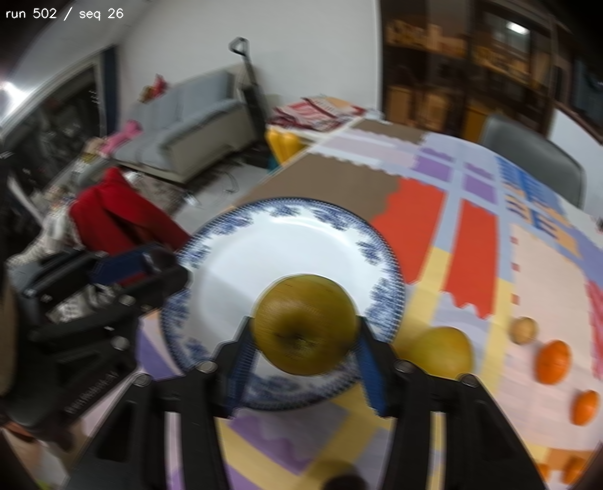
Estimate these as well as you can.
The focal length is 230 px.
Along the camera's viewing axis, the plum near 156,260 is 13 centimeters out.
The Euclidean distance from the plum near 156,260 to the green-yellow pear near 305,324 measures 10 centimeters.
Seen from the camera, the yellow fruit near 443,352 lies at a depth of 11 centimeters.
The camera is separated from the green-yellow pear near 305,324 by 9 centimeters.
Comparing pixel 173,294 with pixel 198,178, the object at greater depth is pixel 198,178.
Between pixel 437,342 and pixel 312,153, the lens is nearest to pixel 437,342.
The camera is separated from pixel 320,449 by 12 centimeters.
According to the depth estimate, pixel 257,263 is 22 centimeters from the camera.
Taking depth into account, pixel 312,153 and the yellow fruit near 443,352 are 35 centimeters apart.
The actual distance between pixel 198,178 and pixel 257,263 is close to 195 centimeters.
